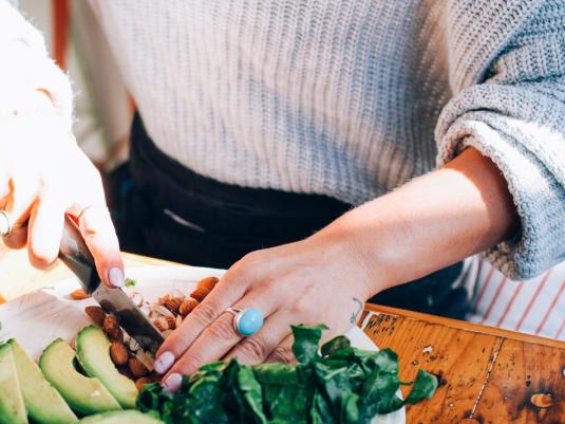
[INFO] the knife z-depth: 85.4 centimeters.
